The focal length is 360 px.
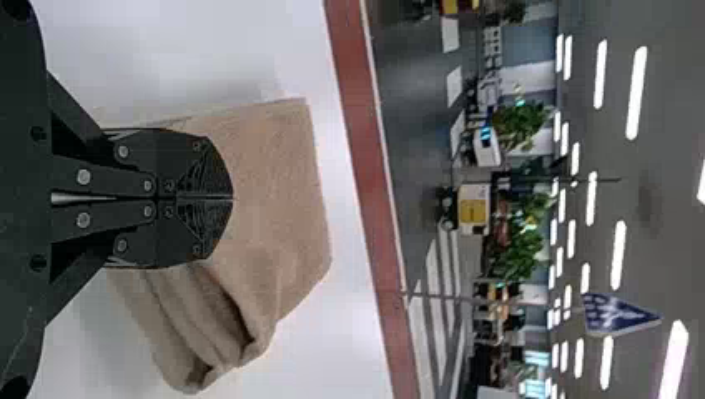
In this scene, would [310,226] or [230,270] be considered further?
[310,226]

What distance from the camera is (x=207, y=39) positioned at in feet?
0.931

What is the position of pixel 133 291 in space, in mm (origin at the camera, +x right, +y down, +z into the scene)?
(-131, 56, 214)

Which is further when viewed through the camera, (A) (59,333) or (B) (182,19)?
(B) (182,19)

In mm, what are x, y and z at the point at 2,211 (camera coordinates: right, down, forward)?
(-94, 4, 96)

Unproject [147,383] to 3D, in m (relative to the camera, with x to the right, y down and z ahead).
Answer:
(-0.141, 0.127, 0.244)

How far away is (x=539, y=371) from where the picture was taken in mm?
8484

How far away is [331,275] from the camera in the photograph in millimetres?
469

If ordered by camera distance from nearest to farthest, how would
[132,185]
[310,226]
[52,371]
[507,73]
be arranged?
[132,185]
[52,371]
[310,226]
[507,73]

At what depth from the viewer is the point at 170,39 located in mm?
255

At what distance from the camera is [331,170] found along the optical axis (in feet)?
1.563

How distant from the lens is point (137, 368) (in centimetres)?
23.8

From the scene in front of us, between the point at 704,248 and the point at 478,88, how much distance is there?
5709 millimetres

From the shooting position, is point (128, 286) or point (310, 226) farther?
point (310, 226)

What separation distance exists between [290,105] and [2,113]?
8.52 inches

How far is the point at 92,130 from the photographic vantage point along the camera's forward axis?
0.442ft

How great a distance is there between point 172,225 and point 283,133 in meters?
0.155

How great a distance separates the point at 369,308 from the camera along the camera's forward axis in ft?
1.917

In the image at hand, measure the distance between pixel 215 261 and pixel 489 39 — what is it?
9.006 m

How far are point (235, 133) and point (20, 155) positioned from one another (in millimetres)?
162

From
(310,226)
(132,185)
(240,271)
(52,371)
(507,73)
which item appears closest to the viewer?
(132,185)

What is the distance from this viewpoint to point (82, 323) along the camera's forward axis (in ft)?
0.681
